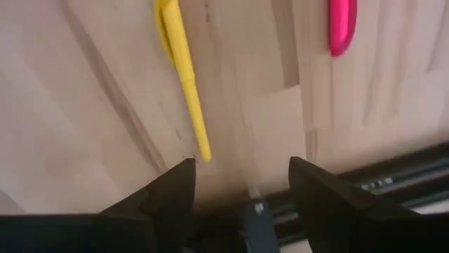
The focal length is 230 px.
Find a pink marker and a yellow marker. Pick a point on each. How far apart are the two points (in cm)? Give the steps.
Pink marker: at (342, 24), depth: about 15.6 cm
Yellow marker: at (184, 70), depth: about 16.2 cm
Gap in the image plane: about 11.5 cm
Depth gap = 16.2 - 15.6 = 0.6 cm
Distance = sqrt(gap in the image plane^2 + depth gap^2) = sqrt(11.5^2 + 0.6^2) = 11.5 cm
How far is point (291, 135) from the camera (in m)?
0.211
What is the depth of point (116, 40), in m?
0.153
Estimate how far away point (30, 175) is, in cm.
19.6
